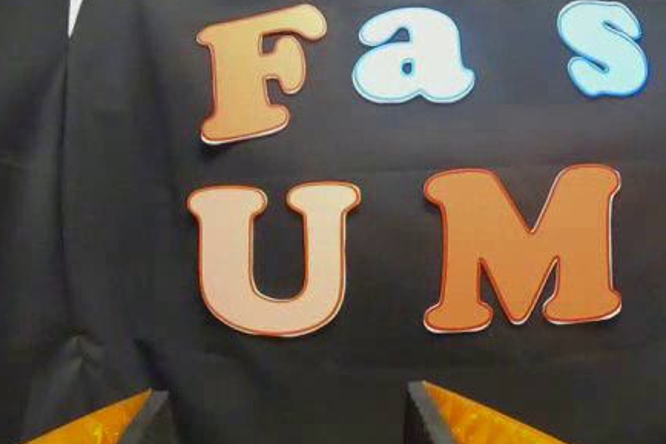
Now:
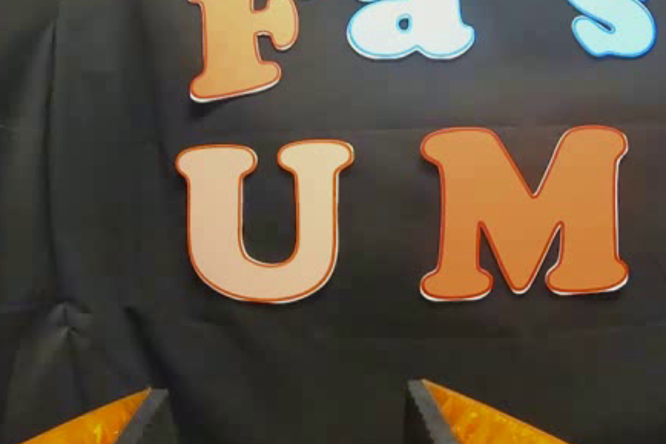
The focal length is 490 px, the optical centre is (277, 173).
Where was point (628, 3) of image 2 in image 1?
[622, 42]
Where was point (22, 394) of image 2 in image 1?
[37, 422]
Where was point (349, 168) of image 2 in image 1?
[355, 208]
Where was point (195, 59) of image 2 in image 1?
[205, 101]
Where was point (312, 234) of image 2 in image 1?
[320, 271]
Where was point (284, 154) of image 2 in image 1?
[293, 195]
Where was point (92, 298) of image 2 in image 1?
[106, 332]
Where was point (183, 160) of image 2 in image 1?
[194, 200]
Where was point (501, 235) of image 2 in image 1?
[500, 270]
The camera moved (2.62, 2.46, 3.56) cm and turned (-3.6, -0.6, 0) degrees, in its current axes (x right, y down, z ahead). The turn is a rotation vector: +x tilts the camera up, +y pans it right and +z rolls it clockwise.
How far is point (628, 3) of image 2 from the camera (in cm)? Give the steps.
Match in image 1: (622, 42)
Lens distortion: too large to triangulate
Depth by eye ≈ 70.9 cm
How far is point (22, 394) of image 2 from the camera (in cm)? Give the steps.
Match in image 1: (37, 422)
Lens distortion: too large to triangulate
Depth by eye ≈ 68.8 cm
